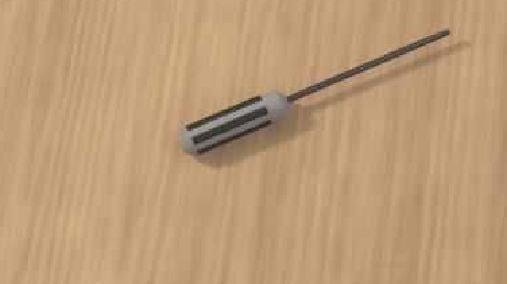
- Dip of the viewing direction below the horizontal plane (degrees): 72
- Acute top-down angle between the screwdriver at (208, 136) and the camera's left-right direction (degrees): 23
